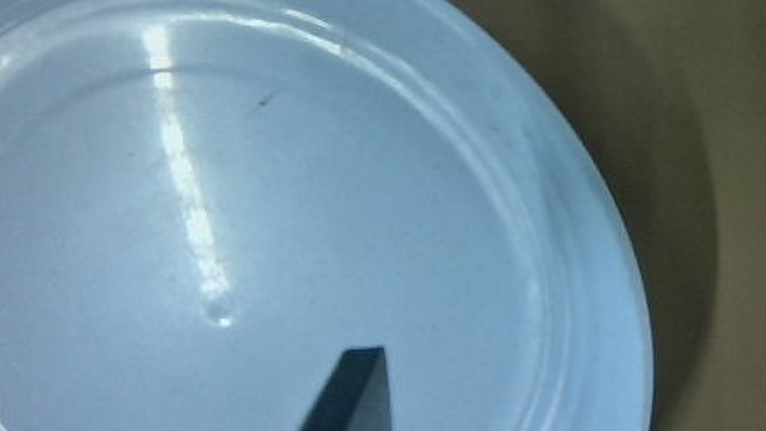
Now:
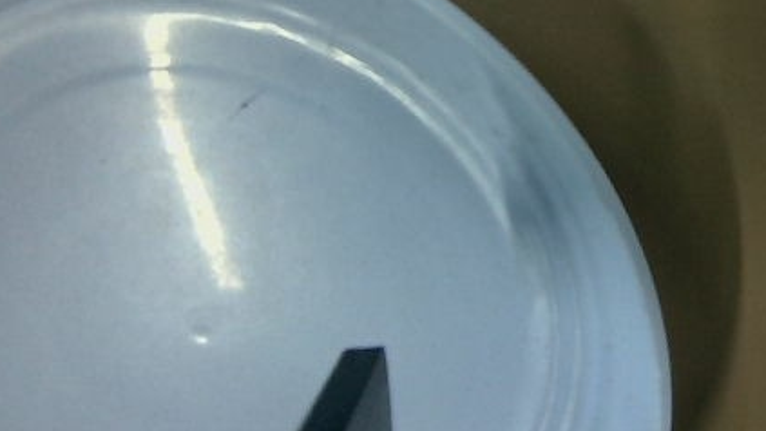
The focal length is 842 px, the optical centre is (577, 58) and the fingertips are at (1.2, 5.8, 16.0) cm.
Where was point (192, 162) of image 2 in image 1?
[213, 155]
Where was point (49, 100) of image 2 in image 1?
[82, 98]
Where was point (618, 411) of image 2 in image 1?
[604, 385]
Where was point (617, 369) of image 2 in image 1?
[604, 345]
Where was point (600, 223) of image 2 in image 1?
[589, 212]
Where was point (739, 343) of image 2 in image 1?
[717, 321]
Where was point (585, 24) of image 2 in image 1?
[576, 28]
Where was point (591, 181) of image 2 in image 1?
[581, 173]
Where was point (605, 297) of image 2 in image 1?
[593, 280]
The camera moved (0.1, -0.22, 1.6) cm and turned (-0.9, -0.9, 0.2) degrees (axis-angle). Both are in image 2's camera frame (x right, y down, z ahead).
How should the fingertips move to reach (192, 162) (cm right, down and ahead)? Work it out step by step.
Same point in image 1: (213, 155)
Lens distortion: small
Without the rotation = (213, 155) rotated by (0.9, 0.9, -0.2) degrees = (230, 142)
Disparity in x = 230 - 192 = 38 px
Pixels from centre = 230 - 577 = -347 px
Depth = (focal length * move right - pixels from centre * move ahead) / disparity = (842 * 0.1 - (-347) * 1.6) / 38 = (84.2 - (-555.2)) / 38 = 639.4 / 38 = 16.8 cm
Right of the camera = (x - centre x) * depth / focal length = (192 - 577) * 16.8 / 842 = -7.7 cm
Down from the camera = (y - centre y) * depth / focal length = (162 - 58) * 16.8 / 842 = 2.1 cm
Offset = (right, down, depth) - fingertips = (-7.7, 2.1, 16.8) - (1.2, 5.8, 16.0) = (-8.9, -3.7, 0.8) cm
Would the fingertips close on that exact spot? no
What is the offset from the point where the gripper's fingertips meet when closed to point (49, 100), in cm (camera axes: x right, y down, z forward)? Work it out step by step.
Same point in image 1: (82, 98)
Lens distortion: small
Without the rotation = (82, 98) rotated by (0.9, 0.9, -0.2) degrees = (100, 86)
Disparity in x = 100 - 49 = 51 px
Pixels from centre = 100 - 577 = -477 px
Depth = (focal length * move right - pixels from centre * move ahead) / disparity = (842 * 0.1 - (-477) * 1.6) / 51 = (84.2 - (-763.2)) / 51 = 847.4 / 51 = 16.6 cm
Right of the camera = (x - centre x) * depth / focal length = (49 - 577) * 16.6 / 842 = -10.4 cm
Down from the camera = (y - centre y) * depth / focal length = (100 - 58) * 16.6 / 842 = 0.8 cm
Offset = (right, down, depth) - fingertips = (-10.4, 0.8, 16.6) - (1.2, 5.8, 16.0) = (-11.6, -5.0, 0.6) cm
Would the fingertips close on that exact spot? no
